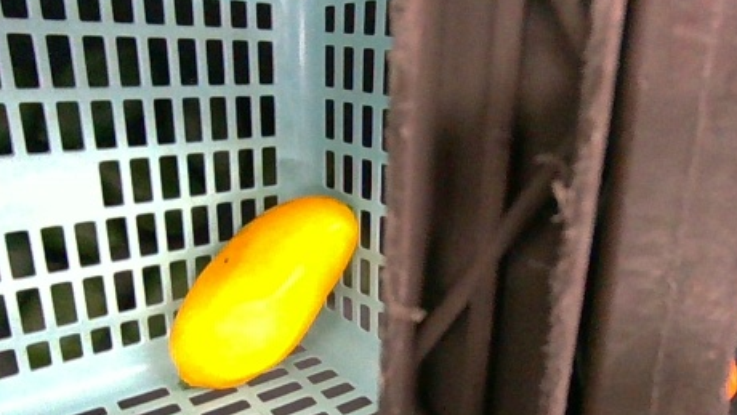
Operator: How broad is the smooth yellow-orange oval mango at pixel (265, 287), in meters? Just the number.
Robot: 0.056
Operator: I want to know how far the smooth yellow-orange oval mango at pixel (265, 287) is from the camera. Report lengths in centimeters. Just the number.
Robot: 29.0
